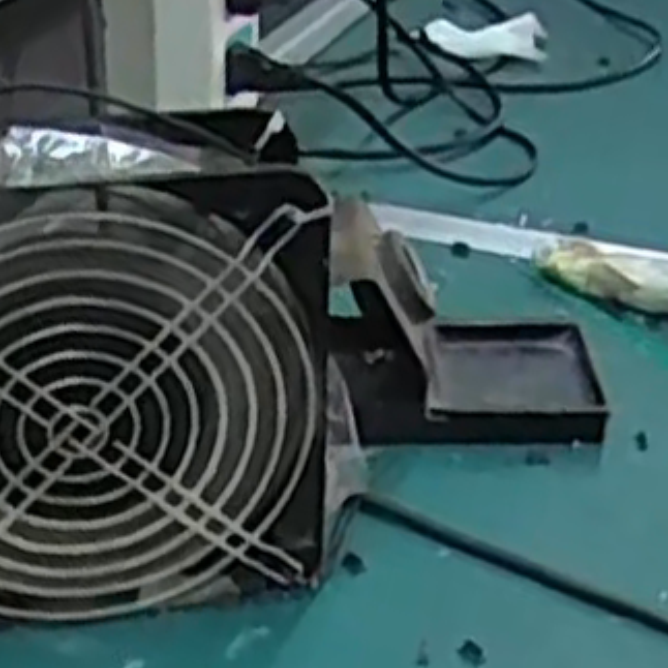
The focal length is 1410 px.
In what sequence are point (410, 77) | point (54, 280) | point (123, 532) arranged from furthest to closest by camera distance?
1. point (410, 77)
2. point (123, 532)
3. point (54, 280)

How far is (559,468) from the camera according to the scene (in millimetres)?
530

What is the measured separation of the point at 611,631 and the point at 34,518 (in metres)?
0.184

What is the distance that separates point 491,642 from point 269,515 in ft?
0.261

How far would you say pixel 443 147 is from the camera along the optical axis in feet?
2.606

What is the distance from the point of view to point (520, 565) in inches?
18.68

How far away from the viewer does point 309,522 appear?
45.2 centimetres

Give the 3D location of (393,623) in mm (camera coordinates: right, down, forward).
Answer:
(19, 93, 452)

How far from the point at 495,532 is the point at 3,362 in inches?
7.41

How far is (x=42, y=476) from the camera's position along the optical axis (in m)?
0.414

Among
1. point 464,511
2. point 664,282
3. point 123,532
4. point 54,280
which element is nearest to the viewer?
point 54,280

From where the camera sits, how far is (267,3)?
68.0 centimetres

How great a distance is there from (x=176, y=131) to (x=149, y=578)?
13.9 cm

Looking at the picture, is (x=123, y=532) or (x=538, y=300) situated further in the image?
(x=538, y=300)

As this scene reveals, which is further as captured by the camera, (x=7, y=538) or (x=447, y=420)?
(x=447, y=420)

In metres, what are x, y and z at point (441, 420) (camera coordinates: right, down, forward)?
(0.040, 0.033, 0.533)

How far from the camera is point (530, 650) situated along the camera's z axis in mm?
442

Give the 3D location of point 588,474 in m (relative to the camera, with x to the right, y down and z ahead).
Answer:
(0.094, 0.052, 0.527)

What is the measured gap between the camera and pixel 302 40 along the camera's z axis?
3.112 feet

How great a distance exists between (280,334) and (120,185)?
6.7 centimetres

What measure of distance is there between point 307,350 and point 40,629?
0.122m

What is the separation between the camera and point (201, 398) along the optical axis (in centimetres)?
41.4

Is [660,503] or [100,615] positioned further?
[660,503]
